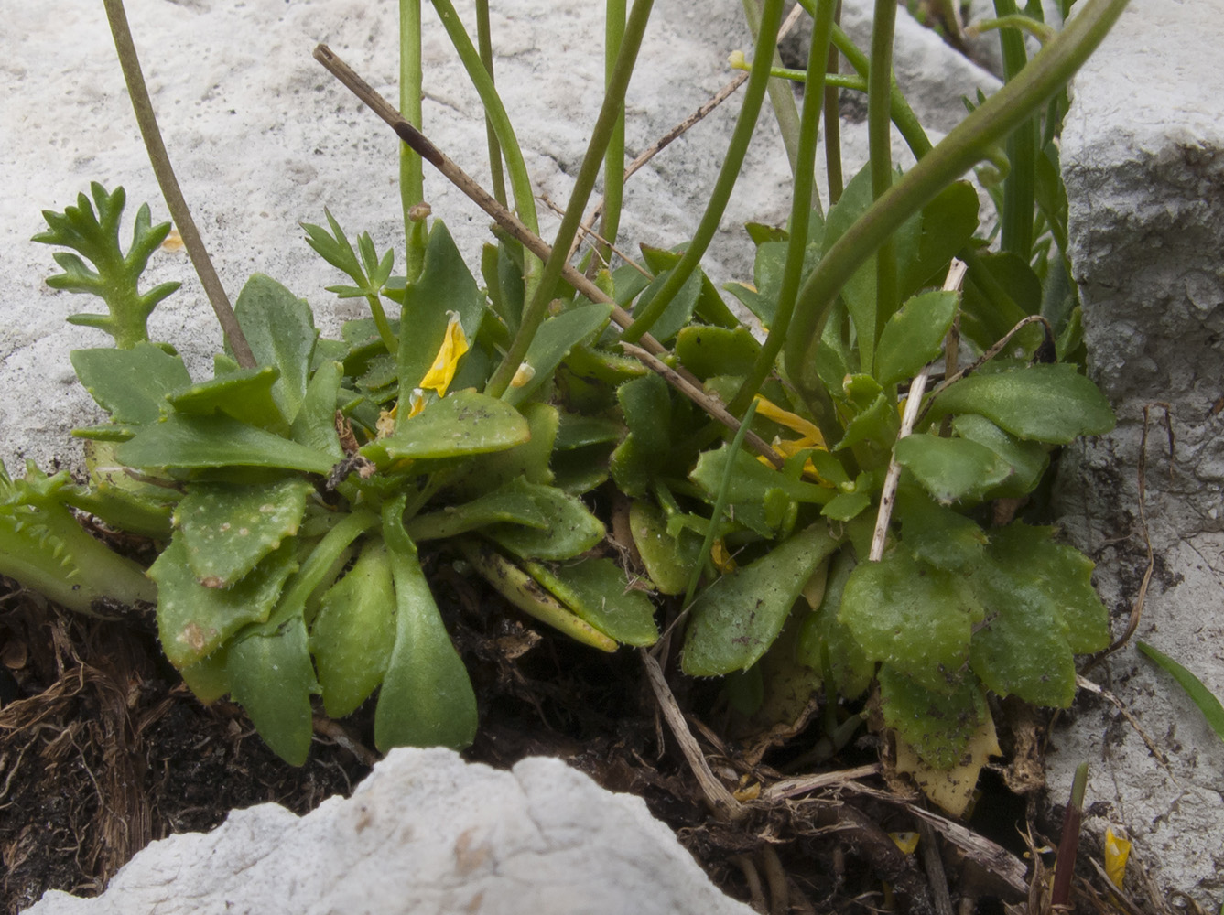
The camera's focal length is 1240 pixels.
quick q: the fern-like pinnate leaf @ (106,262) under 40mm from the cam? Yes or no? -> No.
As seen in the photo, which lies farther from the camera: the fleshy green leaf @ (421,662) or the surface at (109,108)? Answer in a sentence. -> The surface at (109,108) lies farther out.
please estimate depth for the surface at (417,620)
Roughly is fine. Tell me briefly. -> Estimated at 90mm.
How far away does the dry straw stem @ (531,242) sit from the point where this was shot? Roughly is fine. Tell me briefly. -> Looks like 95mm.
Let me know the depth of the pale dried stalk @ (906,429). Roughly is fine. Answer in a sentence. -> Its depth is about 93mm.
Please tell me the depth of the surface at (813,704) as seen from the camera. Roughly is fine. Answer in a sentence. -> I'd say 97mm.
